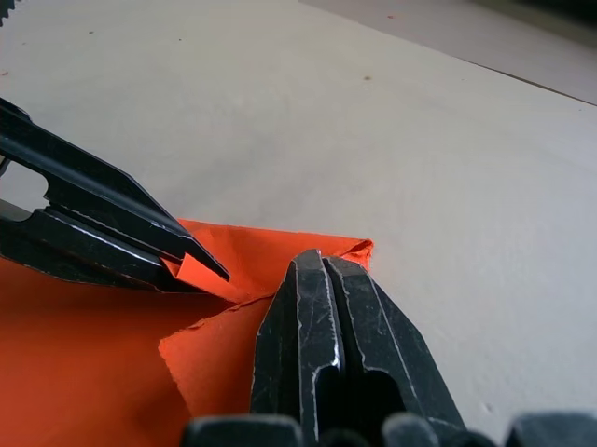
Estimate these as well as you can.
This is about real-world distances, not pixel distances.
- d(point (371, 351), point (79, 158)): 3 in
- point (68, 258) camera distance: 4 in
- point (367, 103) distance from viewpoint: 7 in
